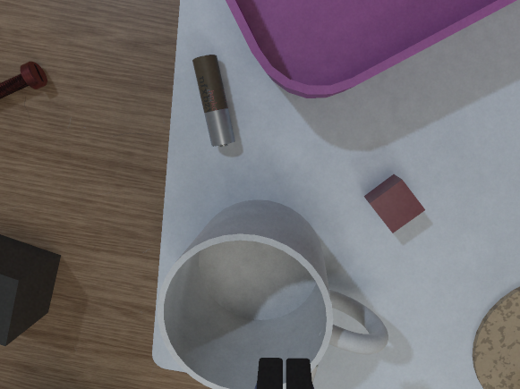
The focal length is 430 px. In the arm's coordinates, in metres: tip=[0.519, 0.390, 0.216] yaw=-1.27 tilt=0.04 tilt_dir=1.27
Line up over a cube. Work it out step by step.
Cube: pixel (394, 203)
Spot straight below the gripper: (292, 231)
Offset right in the image ≈ 0.057 m
Offset up in the image ≈ 0.022 m
Image right, in the arm's axes = (cos(yaw), sin(yaw)) = (cos(-1.27), sin(-1.27)) = (0.296, -0.955)
Image up, in the arm's axes = (-sin(yaw), cos(yaw)) = (0.955, 0.296)
Move = offset right · image right + offset up · image up = 0.057 · (0.296, -0.955) + 0.022 · (0.955, 0.296) = (0.038, -0.048) m
Target = tip + move = (0.519, 0.390) + (0.038, -0.048) = (0.557, 0.342) m
Distance to move = √(0.038² + (-0.048)²) = 0.061 m
Lined up to begin with (within 0.02 m)? 0.061 ≥ 0.02, so no
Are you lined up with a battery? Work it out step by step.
Battery: pixel (213, 100)
Spot straight below the gripper: (292, 231)
Offset right in the image ≈ -0.045 m
Offset up in the image ≈ 0.079 m
Image right, in the arm's axes = (cos(yaw), sin(yaw)) = (cos(-1.27), sin(-1.27)) = (0.296, -0.955)
Image up, in the arm's axes = (-sin(yaw), cos(yaw)) = (0.955, 0.296)
Move = offset right · image right + offset up · image up = -0.045 · (0.296, -0.955) + 0.079 · (0.955, 0.296) = (0.062, 0.066) m
Target = tip + move = (0.519, 0.390) + (0.062, 0.066) = (0.581, 0.456) m
Distance to move = √(0.062² + 0.066²) = 0.091 m
Lined up (within 0.02 m)? 0.091 ≥ 0.02, so no
